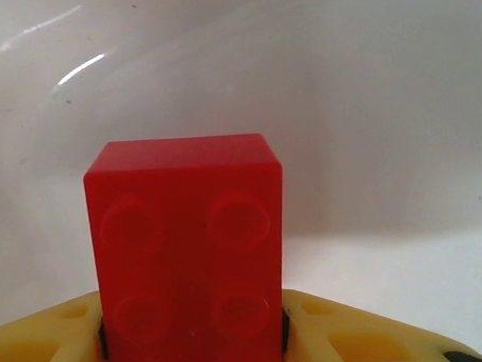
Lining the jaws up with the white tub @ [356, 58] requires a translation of 3.9 cm right and 5.0 cm up.
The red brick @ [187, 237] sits 3.0 cm from the gripper's fingertips.
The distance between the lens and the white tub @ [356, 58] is 9.9 cm.
